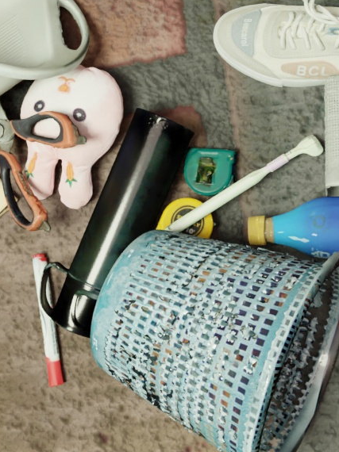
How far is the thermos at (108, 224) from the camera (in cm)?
77.9
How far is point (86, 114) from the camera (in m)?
0.782
